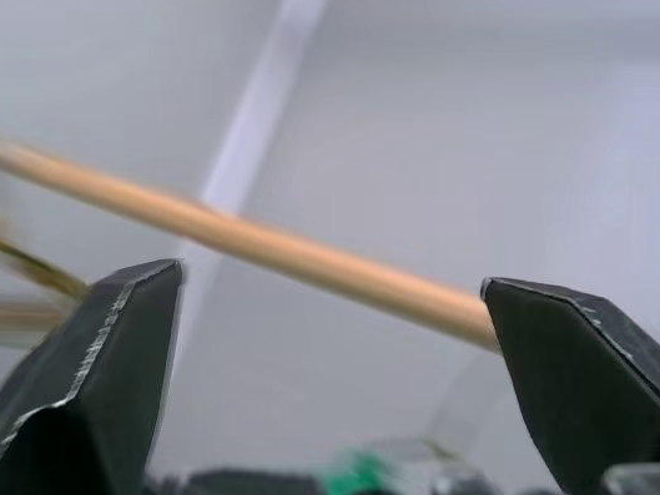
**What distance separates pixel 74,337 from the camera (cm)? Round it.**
6 cm

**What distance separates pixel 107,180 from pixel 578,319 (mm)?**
280 mm

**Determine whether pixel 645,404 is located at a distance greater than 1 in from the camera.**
Yes

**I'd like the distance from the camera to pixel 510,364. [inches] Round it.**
4 in

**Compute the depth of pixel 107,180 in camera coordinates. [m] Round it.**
0.29 m

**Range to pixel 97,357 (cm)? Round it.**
6 cm

